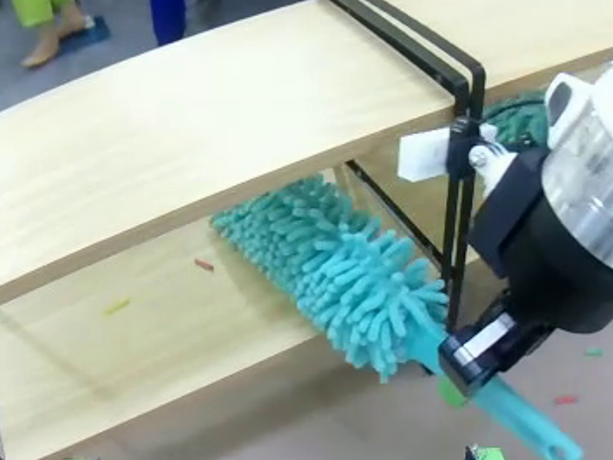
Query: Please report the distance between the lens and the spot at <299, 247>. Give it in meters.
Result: It's 0.476 m away.
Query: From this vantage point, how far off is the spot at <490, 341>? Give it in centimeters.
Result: It's roughly 31.9 cm from the lens.
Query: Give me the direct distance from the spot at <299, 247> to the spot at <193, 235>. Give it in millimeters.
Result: Straight line: 160 mm.
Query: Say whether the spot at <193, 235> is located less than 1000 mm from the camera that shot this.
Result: yes
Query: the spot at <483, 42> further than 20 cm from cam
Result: yes
